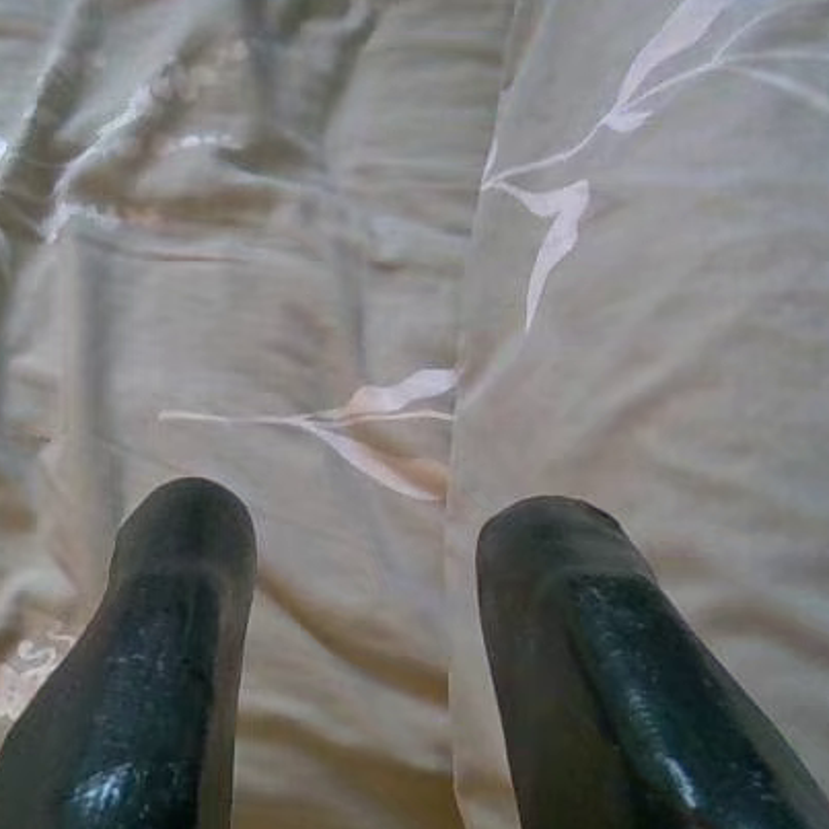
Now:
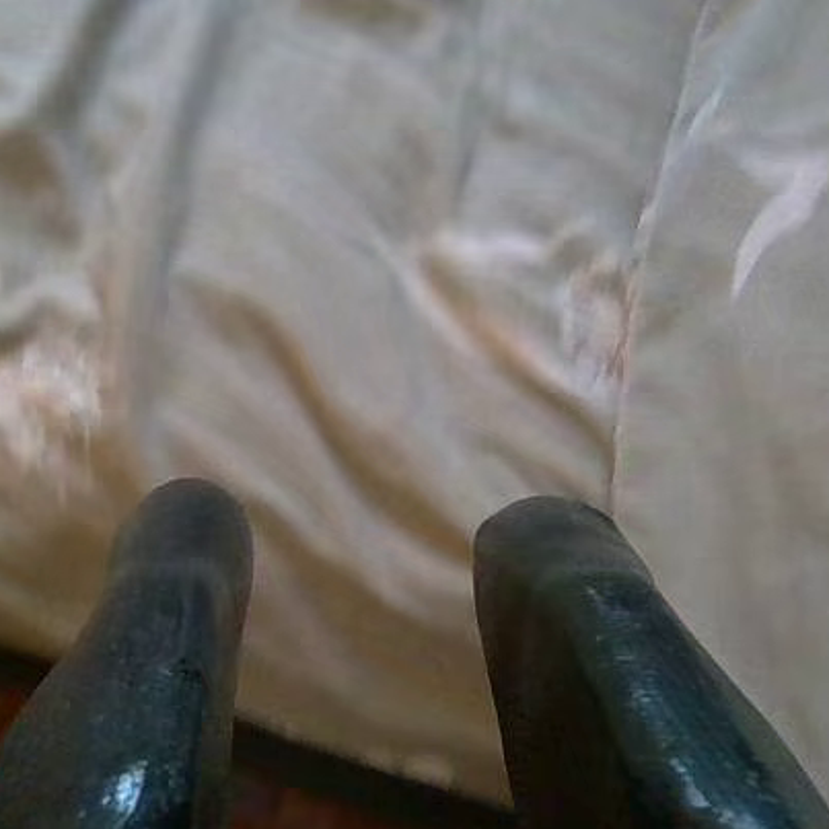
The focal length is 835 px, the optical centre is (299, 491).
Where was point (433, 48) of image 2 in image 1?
[291, 218]
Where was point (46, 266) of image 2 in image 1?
[12, 561]
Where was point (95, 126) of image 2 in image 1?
[14, 413]
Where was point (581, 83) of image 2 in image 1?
[437, 197]
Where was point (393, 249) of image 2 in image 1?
[318, 421]
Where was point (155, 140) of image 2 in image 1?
[71, 405]
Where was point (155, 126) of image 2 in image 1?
[66, 391]
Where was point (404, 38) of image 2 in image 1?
[263, 217]
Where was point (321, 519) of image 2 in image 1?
[336, 709]
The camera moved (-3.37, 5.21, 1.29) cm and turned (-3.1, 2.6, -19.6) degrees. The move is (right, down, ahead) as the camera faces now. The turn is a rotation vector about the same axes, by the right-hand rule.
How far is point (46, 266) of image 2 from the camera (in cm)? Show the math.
Match in image 1: (12, 561)
Lens distortion: small
Without the rotation = (12, 561) rotated by (3.1, -2.6, 19.6) degrees = (-30, 409)
Disparity in y = 409 - 266 = 143 px
Pixels from centre = 409 - 491 = -82 px
Depth = (focal length * move down - pixels from centre * move ahead) / disparity = (835 * 5.21 - (-82) * 1.29) / 143 = (4350.35 - (-105.78)) / 143 = 4456.13 / 143 = 31.2 cm
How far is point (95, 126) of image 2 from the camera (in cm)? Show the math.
Match in image 1: (14, 413)
Lens distortion: small
Without the rotation = (14, 413) rotated by (3.1, -2.6, 19.6) degrees = (21, 266)
Disparity in y = 266 - 126 = 140 px
Pixels from centre = 266 - 491 = -225 px
Depth = (focal length * move down - pixels from centre * move ahead) / disparity = (835 * 5.21 - (-225) * 1.29) / 140 = (4350.35 - (-290.25)) / 140 = 4640.6 / 140 = 33.1 cm
